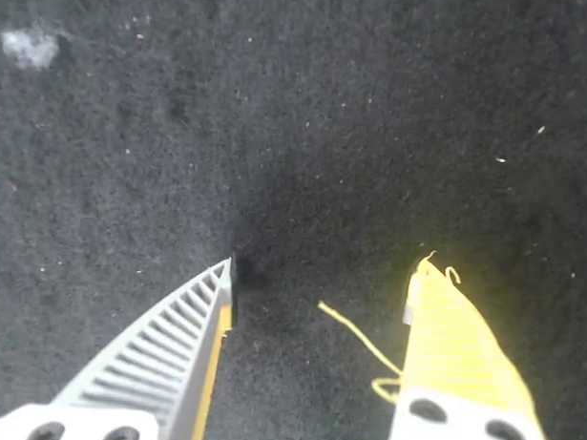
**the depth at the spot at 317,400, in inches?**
5.5 in.

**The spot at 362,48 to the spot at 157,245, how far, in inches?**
3.1 in.

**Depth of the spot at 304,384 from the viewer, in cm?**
13.8 cm.

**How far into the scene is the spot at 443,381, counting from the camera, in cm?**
8.4 cm.

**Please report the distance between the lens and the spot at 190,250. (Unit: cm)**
12.6 cm.

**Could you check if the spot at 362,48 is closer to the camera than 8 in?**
Yes.

